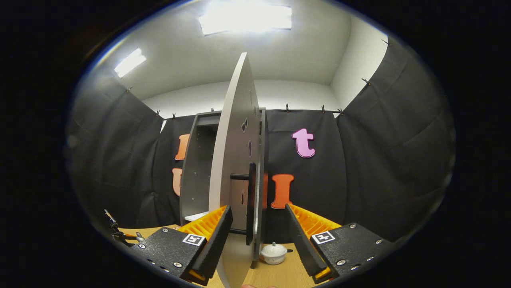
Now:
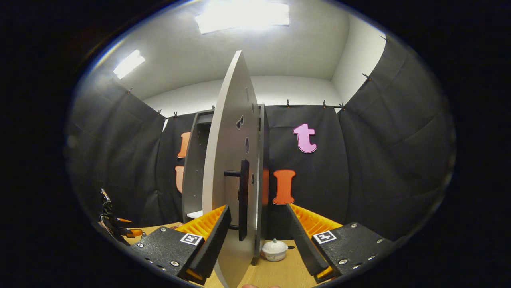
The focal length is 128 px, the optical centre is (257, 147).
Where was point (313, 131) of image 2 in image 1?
[311, 136]
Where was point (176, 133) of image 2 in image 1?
[174, 135]
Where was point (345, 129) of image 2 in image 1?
[344, 134]
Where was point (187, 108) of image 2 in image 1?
[186, 109]
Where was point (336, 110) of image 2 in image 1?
[334, 115]
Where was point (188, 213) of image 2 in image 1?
[186, 216]
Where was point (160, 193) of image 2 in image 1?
[156, 195]
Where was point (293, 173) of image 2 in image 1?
[291, 177]
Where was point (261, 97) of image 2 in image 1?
[261, 101]
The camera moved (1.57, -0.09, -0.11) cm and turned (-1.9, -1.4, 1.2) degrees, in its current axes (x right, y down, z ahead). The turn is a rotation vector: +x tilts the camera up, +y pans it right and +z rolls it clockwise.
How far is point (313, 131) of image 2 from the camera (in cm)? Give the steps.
Same point in image 1: (311, 136)
Lens distortion: small
Without the rotation = (311, 136) rotated by (1.9, 1.4, -1.2) degrees = (315, 130)
Shift in x = 315 - 313 = 2 px, too small to triangulate
Depth: about 99.2 cm
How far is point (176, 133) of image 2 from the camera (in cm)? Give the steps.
Same point in image 1: (174, 135)
Lens distortion: too large to triangulate
Depth: about 130.2 cm
